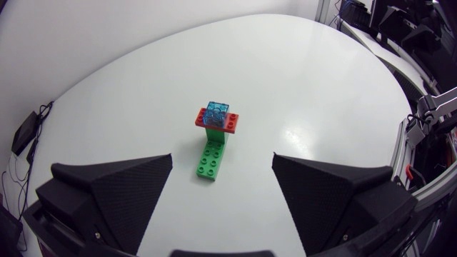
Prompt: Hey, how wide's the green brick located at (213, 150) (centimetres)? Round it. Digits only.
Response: 3

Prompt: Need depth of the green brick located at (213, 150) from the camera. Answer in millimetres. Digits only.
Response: 270

